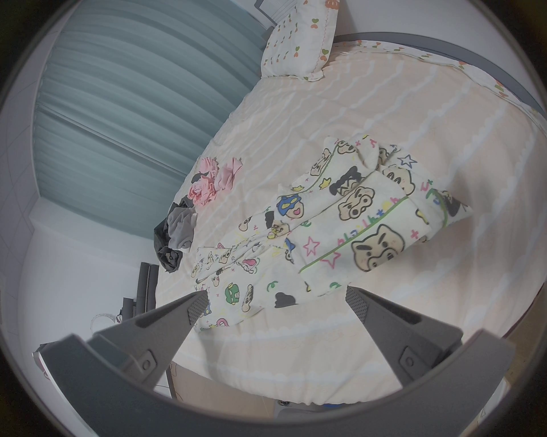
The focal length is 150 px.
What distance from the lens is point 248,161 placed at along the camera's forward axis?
1.428 ft

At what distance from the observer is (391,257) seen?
11.4 centimetres

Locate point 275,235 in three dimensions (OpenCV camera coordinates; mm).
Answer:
(3, 25, 228)

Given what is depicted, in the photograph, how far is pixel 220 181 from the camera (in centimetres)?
46.3

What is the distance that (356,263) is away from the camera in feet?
0.448

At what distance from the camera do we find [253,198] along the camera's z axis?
35.6 cm

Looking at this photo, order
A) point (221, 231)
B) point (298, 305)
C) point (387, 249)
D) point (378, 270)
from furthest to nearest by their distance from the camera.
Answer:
point (221, 231) > point (298, 305) > point (378, 270) > point (387, 249)

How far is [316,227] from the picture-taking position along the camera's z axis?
0.615ft

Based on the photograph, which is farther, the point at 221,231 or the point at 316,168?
the point at 221,231

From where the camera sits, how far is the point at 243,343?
23.4 centimetres

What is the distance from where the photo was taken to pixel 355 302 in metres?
0.075

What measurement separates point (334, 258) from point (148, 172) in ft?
6.638

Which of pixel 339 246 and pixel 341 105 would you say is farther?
pixel 341 105

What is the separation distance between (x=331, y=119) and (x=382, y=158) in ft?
0.525

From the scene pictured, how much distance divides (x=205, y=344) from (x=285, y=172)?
0.495 metres

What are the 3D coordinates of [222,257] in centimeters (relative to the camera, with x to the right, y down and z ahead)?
(-11.3, 8.6, 31.0)

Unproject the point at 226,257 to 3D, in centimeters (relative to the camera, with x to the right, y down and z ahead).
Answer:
(-10.0, 8.1, 30.0)

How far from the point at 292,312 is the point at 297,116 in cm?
44.2

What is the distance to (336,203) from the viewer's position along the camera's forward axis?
179mm

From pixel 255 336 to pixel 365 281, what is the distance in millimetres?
210

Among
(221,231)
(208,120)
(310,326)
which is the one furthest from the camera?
(208,120)

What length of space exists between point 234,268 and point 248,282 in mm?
56

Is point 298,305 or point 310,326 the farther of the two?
point 298,305
